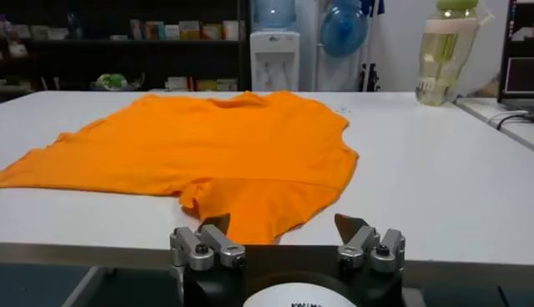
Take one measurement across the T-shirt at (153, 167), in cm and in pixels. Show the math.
Physical size ≈ 54.2 cm
Edges: (7, 167), (355, 167)
Size in the image = 355 − 7 = 348 px
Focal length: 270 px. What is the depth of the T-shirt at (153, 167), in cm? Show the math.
Distance from the camera = focal length × physical size / size in the image = 270 × 54.2 / 348 = 42.1 cm
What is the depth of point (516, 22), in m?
0.610
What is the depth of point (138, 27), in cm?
194.7
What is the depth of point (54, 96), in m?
0.801
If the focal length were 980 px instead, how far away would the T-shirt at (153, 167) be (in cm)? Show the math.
Distance from the camera = focal length × physical size / size in the image = 980 × 54.2 / 348 = 152.6 cm
